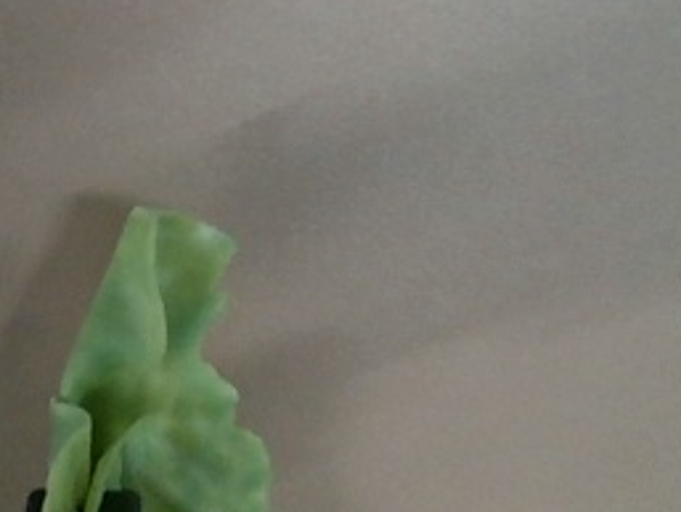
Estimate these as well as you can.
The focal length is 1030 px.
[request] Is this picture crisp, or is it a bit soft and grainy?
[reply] Soft and grainy
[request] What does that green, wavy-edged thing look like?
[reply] A lettuce or cabbage leaf
[request] Are the camera and the leaf near (160,391) separated by more than 80 millimetres? (yes/no)
[reply] Yes
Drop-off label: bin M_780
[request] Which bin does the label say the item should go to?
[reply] The label says it should go to bin M_780.
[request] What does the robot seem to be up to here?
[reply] Picking up or holding a leaf
